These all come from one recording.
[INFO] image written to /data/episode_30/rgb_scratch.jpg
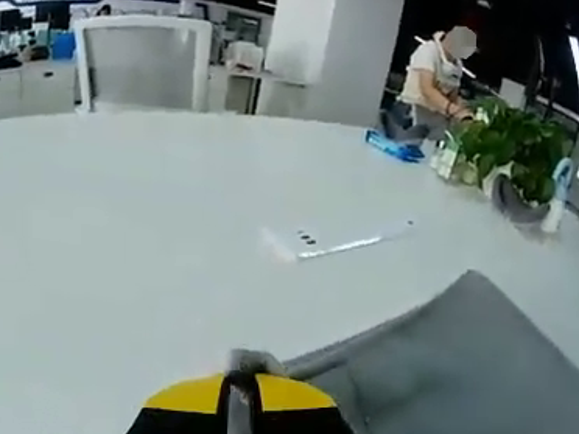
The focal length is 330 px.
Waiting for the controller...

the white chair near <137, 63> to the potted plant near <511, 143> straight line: 106.8 cm
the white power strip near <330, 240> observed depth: 37.0 cm
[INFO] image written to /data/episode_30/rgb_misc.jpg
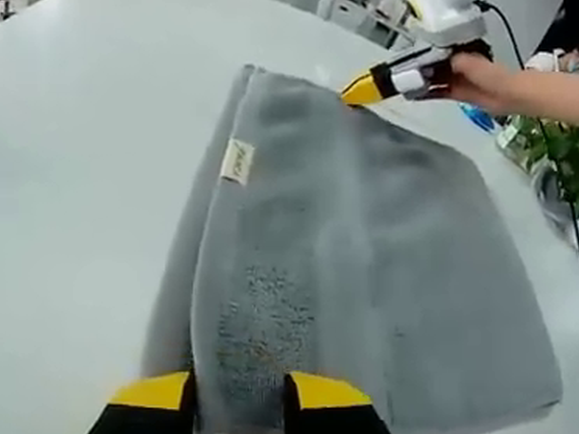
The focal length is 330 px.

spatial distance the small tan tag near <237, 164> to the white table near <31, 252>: 13.6 cm
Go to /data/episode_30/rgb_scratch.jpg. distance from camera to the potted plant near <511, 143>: 67.7 cm
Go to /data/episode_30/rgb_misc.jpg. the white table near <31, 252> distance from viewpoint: 11.8 cm
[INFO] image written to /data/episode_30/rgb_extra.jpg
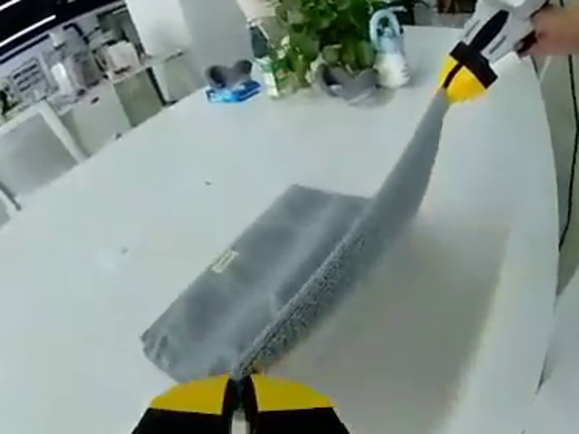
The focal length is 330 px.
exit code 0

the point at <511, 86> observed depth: 73.6 cm
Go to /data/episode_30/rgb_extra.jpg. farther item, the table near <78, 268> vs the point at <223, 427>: The table near <78, 268>
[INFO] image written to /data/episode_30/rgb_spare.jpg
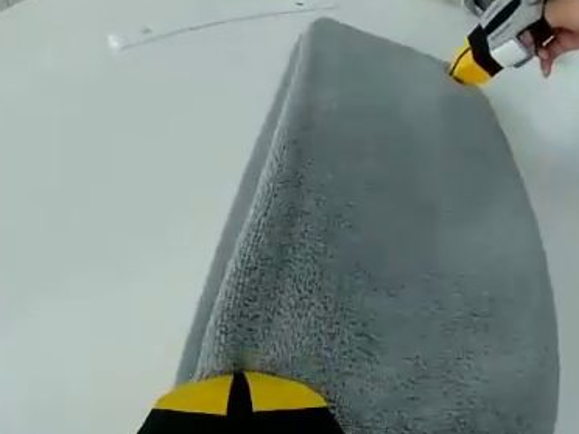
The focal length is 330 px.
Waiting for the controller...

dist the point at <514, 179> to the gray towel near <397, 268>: 13.3 cm
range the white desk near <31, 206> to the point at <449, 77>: 35.2 cm
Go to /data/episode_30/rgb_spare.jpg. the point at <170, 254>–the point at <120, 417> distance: 8.0 cm
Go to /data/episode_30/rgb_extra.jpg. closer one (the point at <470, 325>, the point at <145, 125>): The point at <470, 325>
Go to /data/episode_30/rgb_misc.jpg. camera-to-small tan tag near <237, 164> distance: 21.1 cm
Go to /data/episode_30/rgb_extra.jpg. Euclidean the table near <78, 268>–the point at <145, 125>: 68.0 cm
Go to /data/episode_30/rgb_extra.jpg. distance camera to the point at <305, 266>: 39.3 cm
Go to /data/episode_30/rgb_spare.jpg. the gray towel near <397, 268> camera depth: 14.1 cm
